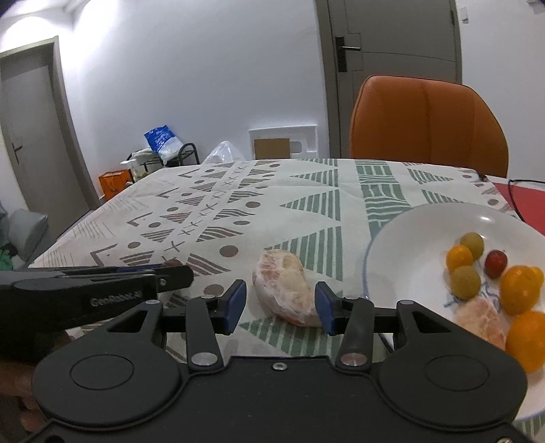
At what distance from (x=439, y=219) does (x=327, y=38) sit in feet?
4.923

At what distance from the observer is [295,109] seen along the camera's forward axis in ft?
4.975

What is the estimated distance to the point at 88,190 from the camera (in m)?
2.128

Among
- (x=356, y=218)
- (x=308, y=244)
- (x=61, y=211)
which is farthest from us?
(x=61, y=211)

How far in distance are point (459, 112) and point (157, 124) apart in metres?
2.028

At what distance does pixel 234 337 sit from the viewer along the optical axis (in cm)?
16.8

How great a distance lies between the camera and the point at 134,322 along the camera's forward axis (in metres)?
0.074

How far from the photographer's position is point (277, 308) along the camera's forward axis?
0.170 metres

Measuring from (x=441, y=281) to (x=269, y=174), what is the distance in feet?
0.986

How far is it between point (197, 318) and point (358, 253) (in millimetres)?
176

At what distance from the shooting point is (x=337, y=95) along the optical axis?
4.587 ft

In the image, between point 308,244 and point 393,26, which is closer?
point 308,244

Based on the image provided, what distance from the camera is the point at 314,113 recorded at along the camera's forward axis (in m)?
1.501

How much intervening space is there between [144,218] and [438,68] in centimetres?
167.9

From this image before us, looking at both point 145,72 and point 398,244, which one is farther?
point 145,72

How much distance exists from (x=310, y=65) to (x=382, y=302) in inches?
61.98

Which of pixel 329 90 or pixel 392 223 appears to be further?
pixel 329 90

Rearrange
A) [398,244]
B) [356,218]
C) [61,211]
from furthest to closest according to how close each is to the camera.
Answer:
1. [61,211]
2. [356,218]
3. [398,244]

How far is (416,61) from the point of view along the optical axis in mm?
1127

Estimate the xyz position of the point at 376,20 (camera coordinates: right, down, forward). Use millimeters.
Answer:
(570, -1203, 1057)

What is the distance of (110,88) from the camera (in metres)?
1.672

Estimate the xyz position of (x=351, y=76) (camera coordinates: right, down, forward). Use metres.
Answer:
(0.433, -0.895, 1.305)

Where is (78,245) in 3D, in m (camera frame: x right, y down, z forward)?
(-0.306, 0.031, 0.296)
